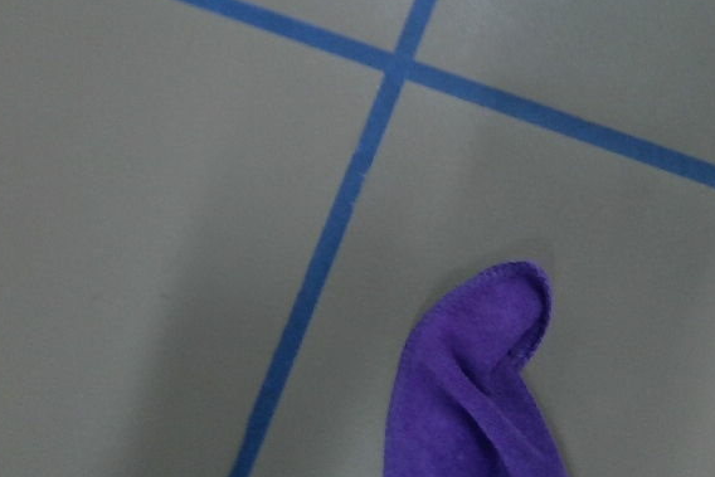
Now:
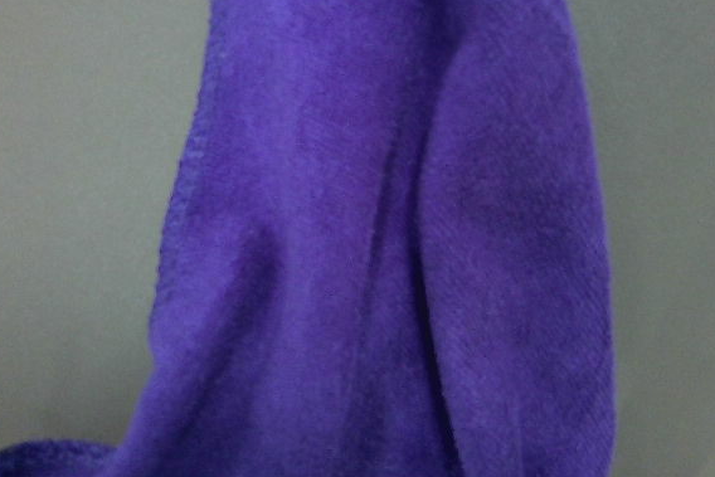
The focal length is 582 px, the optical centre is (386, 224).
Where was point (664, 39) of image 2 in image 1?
[614, 432]
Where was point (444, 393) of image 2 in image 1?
out of view
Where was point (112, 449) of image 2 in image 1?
out of view
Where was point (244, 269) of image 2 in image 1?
out of view
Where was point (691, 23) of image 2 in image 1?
[628, 423]
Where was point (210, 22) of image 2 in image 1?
[381, 441]
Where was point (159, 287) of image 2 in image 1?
out of view
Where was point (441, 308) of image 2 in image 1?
out of view
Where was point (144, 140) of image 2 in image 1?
out of view
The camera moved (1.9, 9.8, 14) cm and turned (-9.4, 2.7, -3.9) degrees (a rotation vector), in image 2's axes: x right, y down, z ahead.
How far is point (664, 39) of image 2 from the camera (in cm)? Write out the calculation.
Same point in image 1: (614, 432)
Lens distortion: small
Corrected for the turn = (614, 432) rotated by (9.4, -2.7, 3.9) degrees = (563, 340)
Shift in y = 340 − 39 = 301 px
Pixels from centre = 340 − 224 = 116 px
Depth = (focal length × move down − pixels from centre × move ahead) ÷ shift = (582 × 9.8 − 116 × 14) ÷ 301 = (5703.6 − 1624) ÷ 301 = 4079.6 ÷ 301 = 13.6 cm
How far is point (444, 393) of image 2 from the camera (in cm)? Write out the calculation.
Same point in image 1: out of view, so can't triangulate
Depth by eye ≈ 13.3 cm
